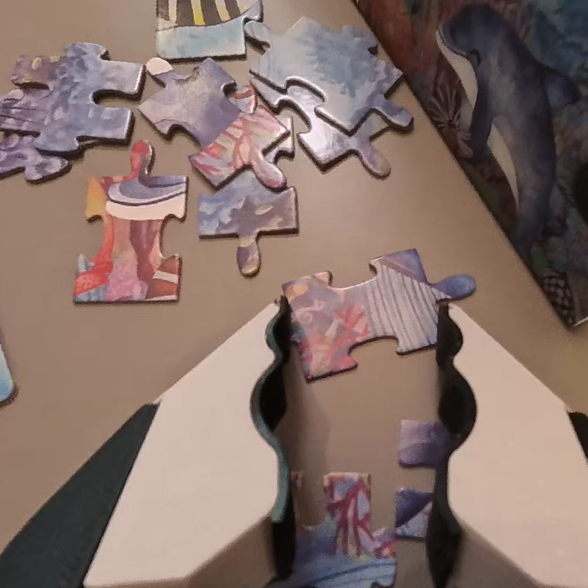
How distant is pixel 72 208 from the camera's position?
185mm

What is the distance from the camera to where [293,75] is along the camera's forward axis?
191 mm

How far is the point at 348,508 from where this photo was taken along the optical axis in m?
0.132

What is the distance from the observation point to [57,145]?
19.2 cm

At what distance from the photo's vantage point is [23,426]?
0.512ft

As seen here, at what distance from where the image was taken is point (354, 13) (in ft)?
0.666

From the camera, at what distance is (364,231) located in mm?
166

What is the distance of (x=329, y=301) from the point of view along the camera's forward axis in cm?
15.8

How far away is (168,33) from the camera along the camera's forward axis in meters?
0.208

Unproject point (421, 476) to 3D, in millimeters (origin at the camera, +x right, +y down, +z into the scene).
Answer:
(40, 56, 133)
